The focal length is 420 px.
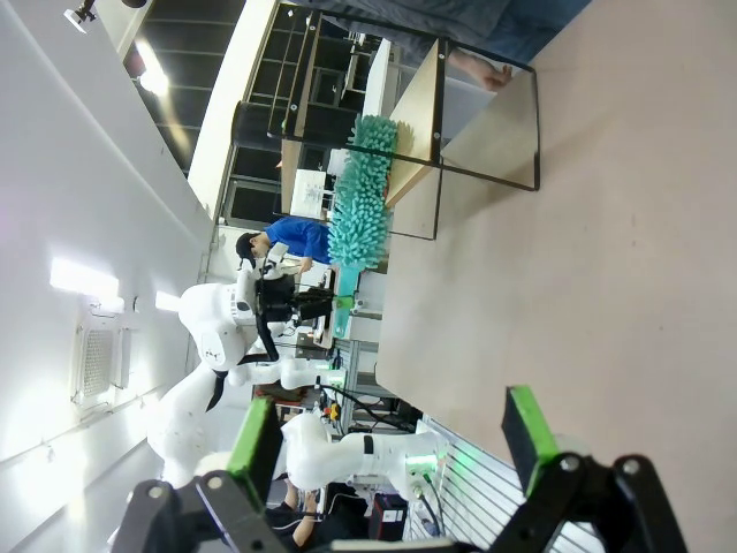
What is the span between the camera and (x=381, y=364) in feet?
3.95

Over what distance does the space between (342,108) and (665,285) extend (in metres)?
7.06

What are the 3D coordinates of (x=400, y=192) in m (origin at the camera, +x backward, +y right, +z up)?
(-0.626, 0.047, 0.141)

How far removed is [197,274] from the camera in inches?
210.60

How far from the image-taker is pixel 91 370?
2588 mm

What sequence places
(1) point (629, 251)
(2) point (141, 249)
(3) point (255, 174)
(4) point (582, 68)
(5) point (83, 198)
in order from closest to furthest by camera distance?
(1) point (629, 251)
(4) point (582, 68)
(5) point (83, 198)
(2) point (141, 249)
(3) point (255, 174)

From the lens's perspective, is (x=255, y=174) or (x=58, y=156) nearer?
(x=58, y=156)

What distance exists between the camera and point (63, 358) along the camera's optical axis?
2191 mm

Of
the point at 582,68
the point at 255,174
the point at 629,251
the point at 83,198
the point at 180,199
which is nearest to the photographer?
the point at 629,251

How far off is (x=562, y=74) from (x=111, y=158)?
3070mm

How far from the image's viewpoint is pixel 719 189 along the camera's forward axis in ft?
0.79

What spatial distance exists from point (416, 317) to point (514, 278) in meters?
0.42

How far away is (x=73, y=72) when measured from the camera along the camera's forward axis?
1770 mm

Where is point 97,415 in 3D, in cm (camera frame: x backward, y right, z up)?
(-267.7, -215.2, -103.1)

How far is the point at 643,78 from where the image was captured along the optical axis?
1.063 feet

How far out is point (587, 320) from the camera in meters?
0.40

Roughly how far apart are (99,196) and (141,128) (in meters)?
0.80

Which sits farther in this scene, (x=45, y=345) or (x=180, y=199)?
(x=180, y=199)

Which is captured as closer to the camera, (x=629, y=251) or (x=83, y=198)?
(x=629, y=251)

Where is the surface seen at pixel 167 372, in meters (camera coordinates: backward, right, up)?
(-4.405, -2.367, -1.028)

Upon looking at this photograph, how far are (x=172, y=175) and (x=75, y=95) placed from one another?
1.99 meters

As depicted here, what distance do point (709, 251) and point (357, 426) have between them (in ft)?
7.95

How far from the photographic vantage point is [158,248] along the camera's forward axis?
381.1 centimetres
